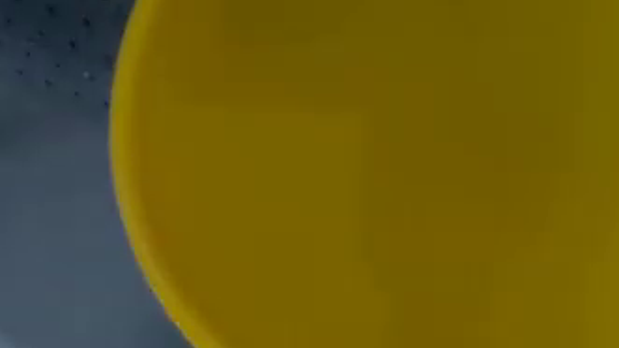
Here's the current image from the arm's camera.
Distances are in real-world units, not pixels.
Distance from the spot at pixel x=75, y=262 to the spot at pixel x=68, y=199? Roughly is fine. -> 2 inches
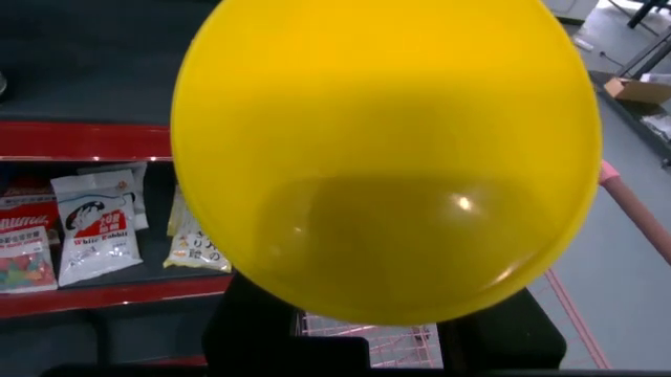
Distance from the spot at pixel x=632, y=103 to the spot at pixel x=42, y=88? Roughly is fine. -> 124 inches
